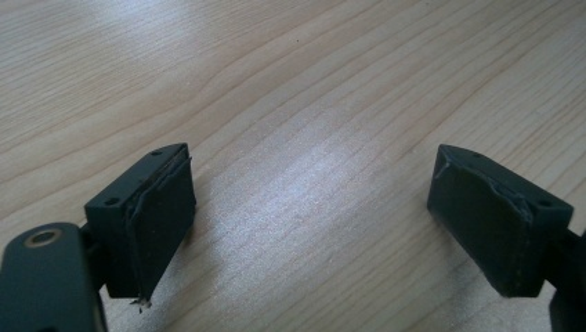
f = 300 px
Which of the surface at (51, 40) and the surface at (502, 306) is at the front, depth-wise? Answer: the surface at (502, 306)
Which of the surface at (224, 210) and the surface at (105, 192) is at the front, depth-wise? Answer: the surface at (105, 192)
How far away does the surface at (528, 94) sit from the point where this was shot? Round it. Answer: around 13 centimetres
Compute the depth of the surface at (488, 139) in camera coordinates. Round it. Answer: around 12 centimetres
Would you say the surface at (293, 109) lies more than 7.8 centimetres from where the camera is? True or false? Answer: true
